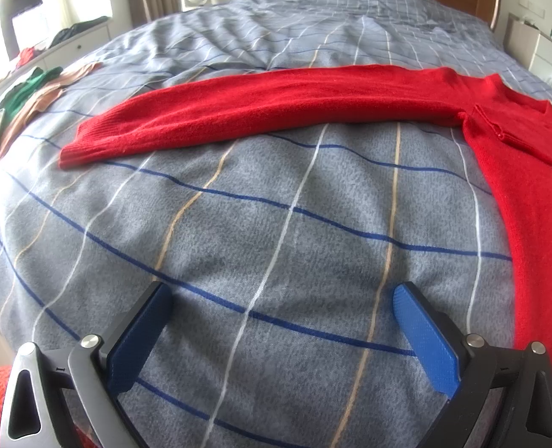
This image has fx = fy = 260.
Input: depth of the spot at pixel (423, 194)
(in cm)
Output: 12.4 cm.
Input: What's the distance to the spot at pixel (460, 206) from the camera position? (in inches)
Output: 4.6 in.
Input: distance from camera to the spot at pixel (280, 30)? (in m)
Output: 0.369 m.
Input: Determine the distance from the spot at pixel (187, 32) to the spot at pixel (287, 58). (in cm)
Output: 26.9 cm.
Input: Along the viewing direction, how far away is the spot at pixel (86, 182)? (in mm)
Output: 143 mm.
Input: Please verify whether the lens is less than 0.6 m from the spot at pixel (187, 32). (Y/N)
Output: Y.
